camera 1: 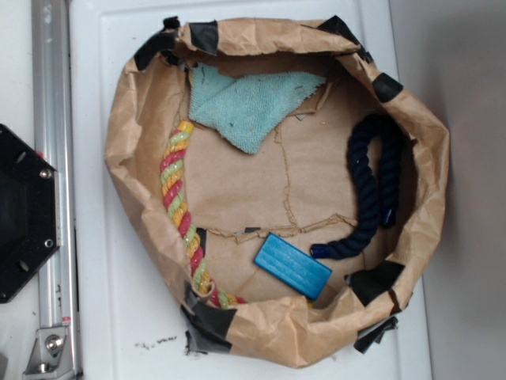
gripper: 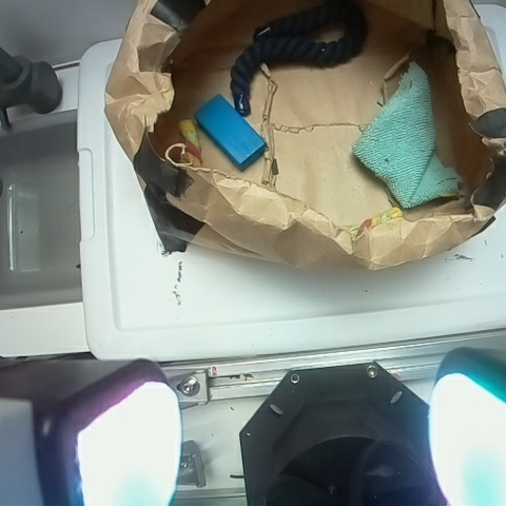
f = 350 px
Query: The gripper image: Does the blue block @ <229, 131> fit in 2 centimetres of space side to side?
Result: No.
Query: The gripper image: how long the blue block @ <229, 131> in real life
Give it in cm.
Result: 7 centimetres.
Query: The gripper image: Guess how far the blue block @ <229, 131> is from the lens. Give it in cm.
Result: 29 centimetres.
